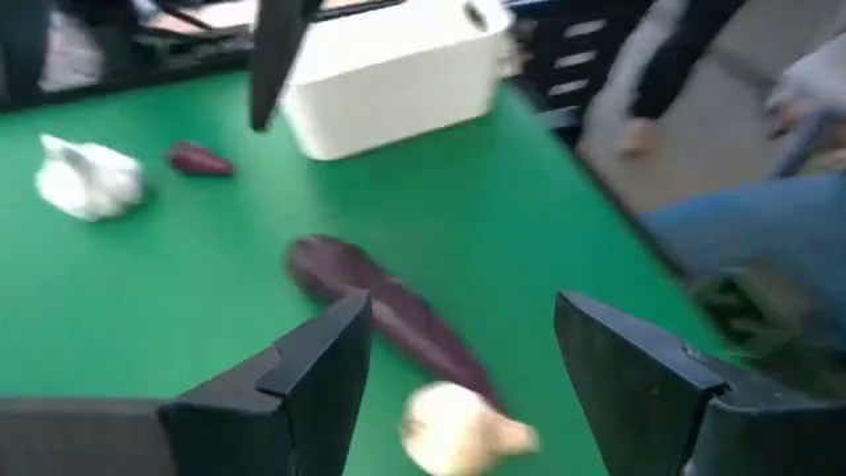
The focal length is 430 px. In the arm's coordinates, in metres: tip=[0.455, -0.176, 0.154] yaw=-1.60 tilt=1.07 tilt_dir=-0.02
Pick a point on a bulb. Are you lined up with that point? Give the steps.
Bulb: at (463, 426)
Going straight down, the gripper lands at: (454, 445)
Offset right in the image ≈ 0.005 m
Offset up in the image ≈ 0.008 m
Image right, in the arm's axes = (cos(yaw), sin(yaw)) = (cos(-1.60), sin(-1.60)) = (-0.029, -1.000)
Image up, in the arm's axes = (-sin(yaw), cos(yaw)) = (1.000, -0.029)
Move = offset right · image right + offset up · image up = 0.005 · (-0.029, -1.000) + 0.008 · (1.000, -0.029) = (0.008, -0.005) m
Goal = tip + move = (0.455, -0.176) + (0.008, -0.005) = (0.463, -0.181) m
Length of the move = √(0.008² + (-0.005)²) = 0.009 m
Lined up (within 0.02 m)? 0.009 < 0.02, so yes
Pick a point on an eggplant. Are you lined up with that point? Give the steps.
Eggplant: at (398, 315)
Going straight down, the gripper lands at: (454, 445)
Offset right in the image ≈ -0.028 m
Offset up in the image ≈ 0.071 m
Image right, in the arm's axes = (cos(yaw), sin(yaw)) = (cos(-1.60), sin(-1.60)) = (-0.029, -1.000)
Image up, in the arm's axes = (-sin(yaw), cos(yaw)) = (1.000, -0.029)
Move = offset right · image right + offset up · image up = -0.028 · (-0.029, -1.000) + 0.071 · (1.000, -0.029) = (0.072, 0.026) m
Goal = tip + move = (0.455, -0.176) + (0.072, 0.026) = (0.527, -0.150) m
Length of the move = √(0.072² + 0.026²) = 0.077 m
Lined up (within 0.02 m)? 0.077 ≥ 0.02, so no
